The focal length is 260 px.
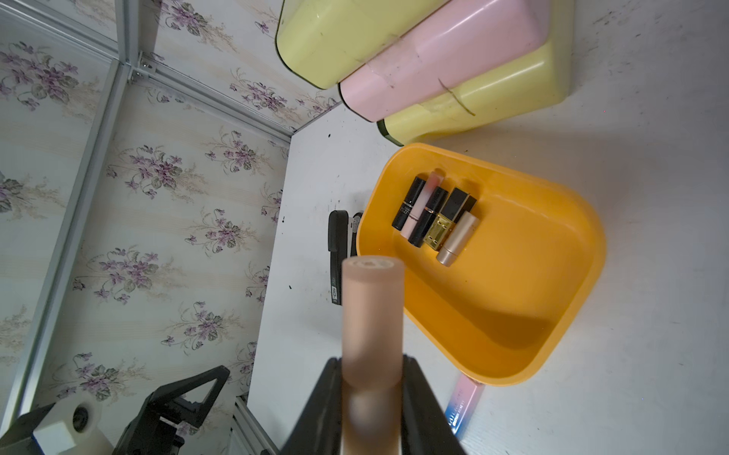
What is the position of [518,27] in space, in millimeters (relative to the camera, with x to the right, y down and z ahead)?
(111, -136, 187)

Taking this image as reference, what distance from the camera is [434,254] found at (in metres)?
0.33

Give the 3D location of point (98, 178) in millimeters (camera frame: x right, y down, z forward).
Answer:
(-550, -90, 522)

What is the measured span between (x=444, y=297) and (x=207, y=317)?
2.110 feet

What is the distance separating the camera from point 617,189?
0.720ft

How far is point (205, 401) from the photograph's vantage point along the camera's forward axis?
305mm

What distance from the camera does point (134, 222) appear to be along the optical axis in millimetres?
585

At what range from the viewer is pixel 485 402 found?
26.2cm

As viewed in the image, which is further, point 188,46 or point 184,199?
point 184,199

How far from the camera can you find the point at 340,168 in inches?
21.45

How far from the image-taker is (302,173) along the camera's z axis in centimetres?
67.1

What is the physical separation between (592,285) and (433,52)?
20.8 cm

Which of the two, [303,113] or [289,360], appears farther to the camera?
[303,113]

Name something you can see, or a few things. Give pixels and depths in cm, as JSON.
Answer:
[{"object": "peach lipstick", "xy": [372, 315], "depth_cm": 7.7}]

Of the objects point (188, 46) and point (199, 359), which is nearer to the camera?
point (188, 46)

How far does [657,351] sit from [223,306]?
31.51 inches

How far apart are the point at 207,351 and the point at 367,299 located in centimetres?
77.8

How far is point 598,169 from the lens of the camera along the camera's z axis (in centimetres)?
23.1
